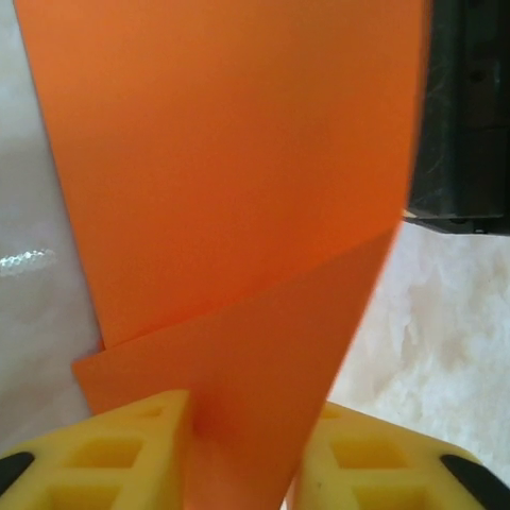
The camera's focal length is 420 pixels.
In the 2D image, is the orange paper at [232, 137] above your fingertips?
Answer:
yes
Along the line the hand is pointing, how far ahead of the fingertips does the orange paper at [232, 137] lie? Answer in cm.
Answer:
2.1 cm
